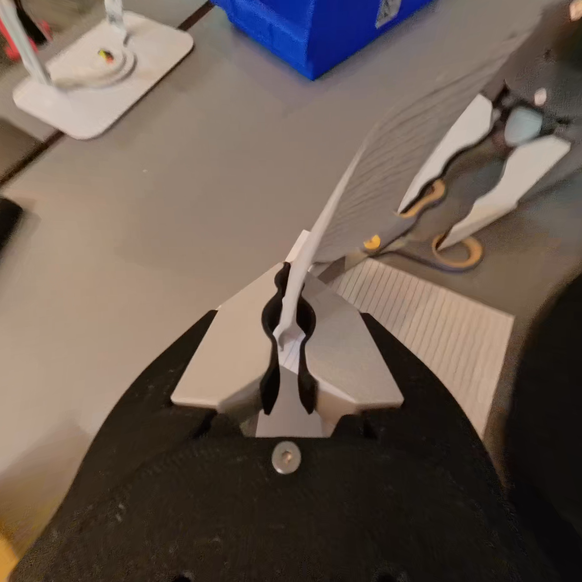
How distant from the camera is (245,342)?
3.24 inches

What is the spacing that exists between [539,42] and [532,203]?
0.477 feet

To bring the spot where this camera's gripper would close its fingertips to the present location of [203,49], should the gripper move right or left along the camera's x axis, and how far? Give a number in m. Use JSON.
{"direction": "left", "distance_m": 0.127}

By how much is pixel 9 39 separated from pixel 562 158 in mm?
3114

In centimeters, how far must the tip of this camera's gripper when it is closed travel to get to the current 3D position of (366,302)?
10.4

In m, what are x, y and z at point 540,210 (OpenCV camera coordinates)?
(0.253, -0.082, 0.248)

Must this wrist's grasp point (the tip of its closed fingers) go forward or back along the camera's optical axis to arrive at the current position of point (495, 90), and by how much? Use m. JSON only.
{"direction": "forward", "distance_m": 0.025}

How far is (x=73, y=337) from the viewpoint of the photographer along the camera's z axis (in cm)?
22.9

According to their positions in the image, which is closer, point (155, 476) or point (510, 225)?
point (155, 476)

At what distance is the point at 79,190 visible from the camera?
0.932 ft

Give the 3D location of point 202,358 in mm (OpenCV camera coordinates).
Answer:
(-28, 21, 76)

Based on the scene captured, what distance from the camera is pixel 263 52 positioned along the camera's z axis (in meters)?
0.34

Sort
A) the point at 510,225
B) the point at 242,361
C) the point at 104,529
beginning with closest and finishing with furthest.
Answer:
the point at 104,529 → the point at 242,361 → the point at 510,225

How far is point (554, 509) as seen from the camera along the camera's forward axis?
15.6 centimetres

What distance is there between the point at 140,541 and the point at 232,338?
51 mm

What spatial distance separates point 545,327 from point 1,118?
0.67 meters

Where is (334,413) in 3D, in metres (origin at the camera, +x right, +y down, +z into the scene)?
(0.012, 0.035, 0.070)

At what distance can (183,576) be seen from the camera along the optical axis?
3.7cm

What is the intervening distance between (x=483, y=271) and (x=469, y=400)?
11.8 centimetres

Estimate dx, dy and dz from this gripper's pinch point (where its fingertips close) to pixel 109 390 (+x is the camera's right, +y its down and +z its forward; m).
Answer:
(-0.159, 0.101, 0.060)

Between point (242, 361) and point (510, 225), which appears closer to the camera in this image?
point (242, 361)

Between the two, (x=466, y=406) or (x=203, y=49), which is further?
(x=203, y=49)

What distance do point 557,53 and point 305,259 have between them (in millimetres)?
213

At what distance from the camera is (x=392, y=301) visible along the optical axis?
22.5 cm

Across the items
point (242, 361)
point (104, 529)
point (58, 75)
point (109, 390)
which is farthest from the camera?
point (58, 75)

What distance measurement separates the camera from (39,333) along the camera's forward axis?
232 mm

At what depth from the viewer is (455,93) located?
0.216ft
